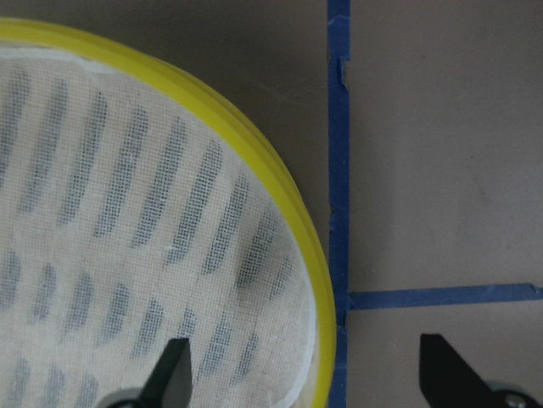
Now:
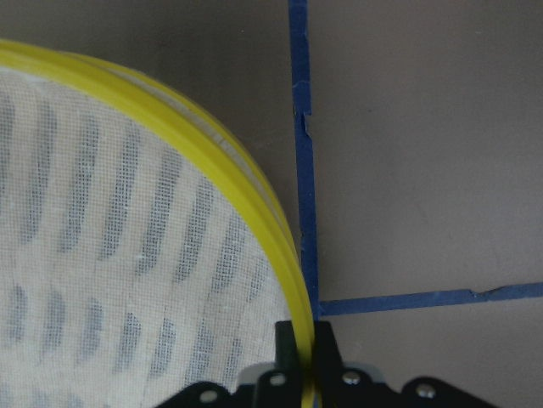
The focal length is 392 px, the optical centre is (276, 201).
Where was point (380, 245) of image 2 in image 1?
[426, 226]
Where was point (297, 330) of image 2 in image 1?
moved
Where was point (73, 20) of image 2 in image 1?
out of view
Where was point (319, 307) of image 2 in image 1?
[348, 299]
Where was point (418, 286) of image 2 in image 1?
[469, 278]
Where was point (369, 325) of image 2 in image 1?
[407, 323]
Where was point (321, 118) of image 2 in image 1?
[361, 65]
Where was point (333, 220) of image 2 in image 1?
[371, 195]
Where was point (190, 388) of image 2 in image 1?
on the gripper
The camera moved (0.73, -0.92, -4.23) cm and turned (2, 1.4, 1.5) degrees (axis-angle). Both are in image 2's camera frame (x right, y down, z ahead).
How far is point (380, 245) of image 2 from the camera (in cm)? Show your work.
Same point in image 1: (426, 226)
Lens distortion: small
With the camera's turn undone = (426, 226) rotated by (-2, -1.4, -1.5) degrees = (416, 236)
Parallax in x = 416 − 380 = 36 px
Pixels from centre = 416 − 276 = 140 px
Depth = (focal length × move right − pixels from centre × move ahead) / parallax = (392 × 0.73 − 140 × (-4.23)) / 36 = (286.16 − (-592.2)) / 36 = 878.36 / 36 = 24.4 cm
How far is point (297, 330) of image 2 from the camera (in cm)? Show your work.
Same point in image 1: it moved, so can't triangulate
Depth by eye ≈ 13.5 cm
